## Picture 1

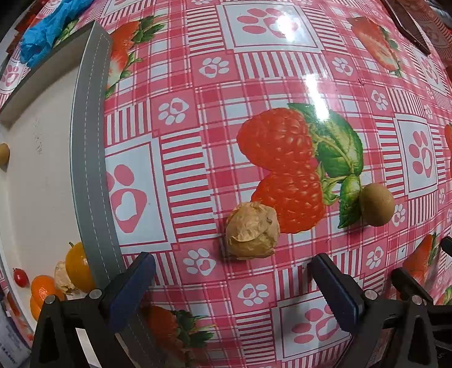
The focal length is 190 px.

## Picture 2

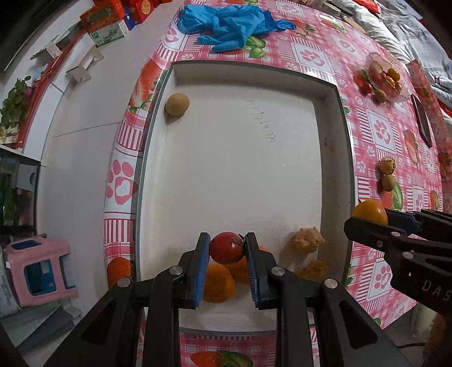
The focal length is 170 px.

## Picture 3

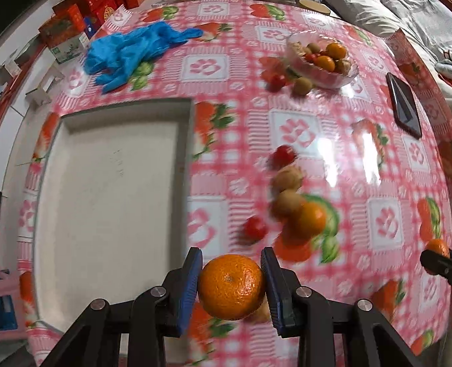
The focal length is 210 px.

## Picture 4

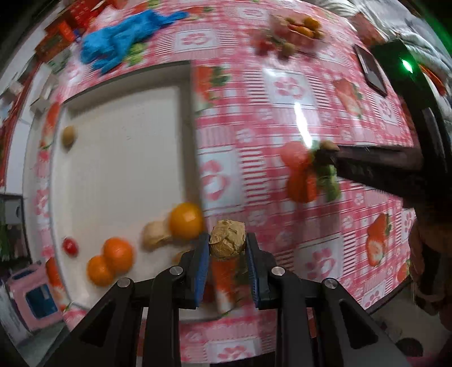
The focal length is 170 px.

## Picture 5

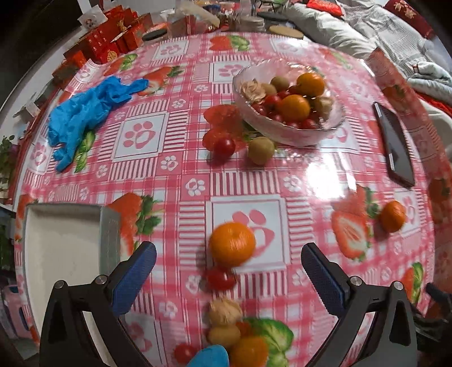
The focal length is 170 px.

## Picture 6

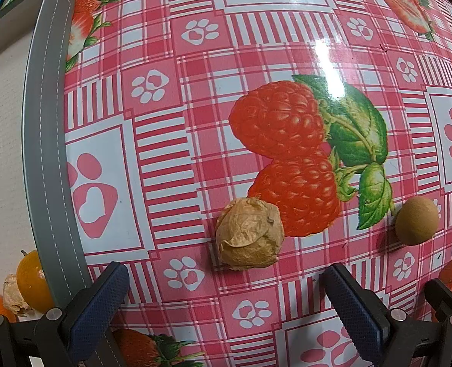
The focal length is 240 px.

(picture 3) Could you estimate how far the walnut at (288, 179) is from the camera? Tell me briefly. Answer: 210 mm from the camera.
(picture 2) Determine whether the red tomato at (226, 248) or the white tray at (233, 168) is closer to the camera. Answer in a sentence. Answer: It looks like the red tomato is nearer.
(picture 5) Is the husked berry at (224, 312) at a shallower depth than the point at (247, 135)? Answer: yes
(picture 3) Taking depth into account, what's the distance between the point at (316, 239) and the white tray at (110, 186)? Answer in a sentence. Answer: It's about 253 mm.
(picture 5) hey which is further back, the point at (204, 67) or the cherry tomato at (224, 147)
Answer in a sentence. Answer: I'd go with the point at (204, 67).
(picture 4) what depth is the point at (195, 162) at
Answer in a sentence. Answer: It's about 183 mm away.
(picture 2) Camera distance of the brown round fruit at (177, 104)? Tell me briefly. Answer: About 163 mm.
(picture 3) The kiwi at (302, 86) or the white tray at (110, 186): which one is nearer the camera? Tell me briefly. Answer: Should be the white tray.
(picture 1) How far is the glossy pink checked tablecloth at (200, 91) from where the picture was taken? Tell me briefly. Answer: Somewhere near 109 mm.
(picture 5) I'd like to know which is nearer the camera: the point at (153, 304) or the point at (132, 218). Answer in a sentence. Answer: The point at (153, 304) is the nearer one.
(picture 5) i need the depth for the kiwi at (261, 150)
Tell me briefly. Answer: Around 159 mm.
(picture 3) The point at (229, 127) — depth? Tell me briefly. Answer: Approximately 253 mm.
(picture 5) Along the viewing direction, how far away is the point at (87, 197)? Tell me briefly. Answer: Around 171 mm.
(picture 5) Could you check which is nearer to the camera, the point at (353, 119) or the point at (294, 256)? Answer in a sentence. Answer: That's the point at (294, 256).
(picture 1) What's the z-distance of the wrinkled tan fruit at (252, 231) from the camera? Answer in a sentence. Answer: The camera is 89 mm from the wrinkled tan fruit at (252, 231).
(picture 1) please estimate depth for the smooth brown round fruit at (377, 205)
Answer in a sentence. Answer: I'd estimate 87 mm.
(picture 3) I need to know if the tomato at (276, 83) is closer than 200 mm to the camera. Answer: no
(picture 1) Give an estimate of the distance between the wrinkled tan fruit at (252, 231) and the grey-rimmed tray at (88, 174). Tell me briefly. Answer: Around 98 mm, point to point.
